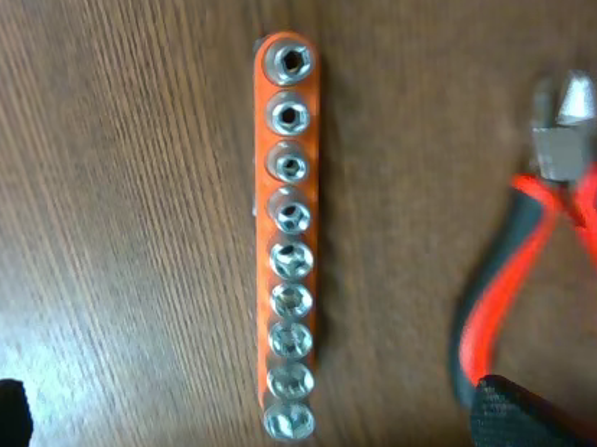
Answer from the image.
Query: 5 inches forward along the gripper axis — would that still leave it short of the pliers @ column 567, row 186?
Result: nope
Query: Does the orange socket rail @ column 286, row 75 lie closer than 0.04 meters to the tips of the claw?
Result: nope
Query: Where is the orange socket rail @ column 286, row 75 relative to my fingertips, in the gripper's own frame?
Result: 0.3 inches to the right, 2.3 inches up, 2.0 inches forward
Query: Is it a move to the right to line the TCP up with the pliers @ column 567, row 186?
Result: yep
